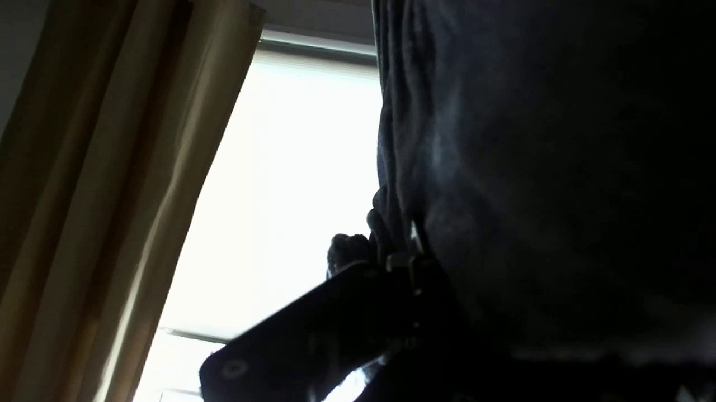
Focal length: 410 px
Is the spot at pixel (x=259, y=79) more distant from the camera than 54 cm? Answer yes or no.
Yes.
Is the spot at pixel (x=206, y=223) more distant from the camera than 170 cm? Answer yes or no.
No.
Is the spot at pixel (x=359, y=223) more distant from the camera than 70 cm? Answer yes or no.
Yes.
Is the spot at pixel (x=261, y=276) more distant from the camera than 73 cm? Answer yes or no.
Yes.
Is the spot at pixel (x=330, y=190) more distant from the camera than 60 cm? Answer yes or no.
Yes.
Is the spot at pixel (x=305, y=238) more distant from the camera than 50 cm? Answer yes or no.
Yes.
